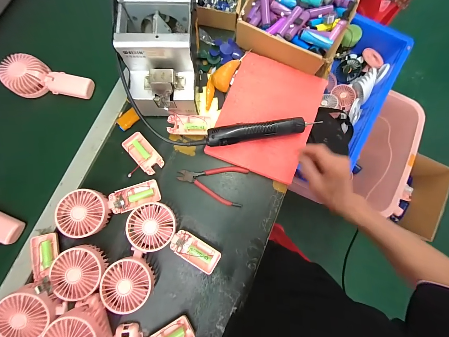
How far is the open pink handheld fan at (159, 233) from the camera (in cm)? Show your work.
Opposite edges: (128, 215), (217, 263)
Physical span across the view ≈ 19.8 cm
Span in the image = √((217 − 128)² + (263 − 215)²) = 101 px
Focal length ≈ 210 px
Depth = focal length × physical span / span in the image = 210 × 19.8 / 101 = 41.2 cm
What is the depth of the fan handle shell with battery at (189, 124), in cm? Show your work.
Opposite edges: (167, 120), (211, 123)
Physical span across the view ≈ 9.8 cm
Span in the image = √((211 − 167)² + (123 − 120)²) = 44 px
Depth = focal length × physical span / span in the image = 210 × 9.8 / 44 = 46.8 cm
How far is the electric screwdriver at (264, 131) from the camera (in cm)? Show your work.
Opposite edges: (205, 139), (322, 121)
Physical span across the view ≈ 24.6 cm
Span in the image = √((322 − 205)² + (139 − 121)²) = 118 px
Depth = focal length × physical span / span in the image = 210 × 24.6 / 118 = 43.8 cm
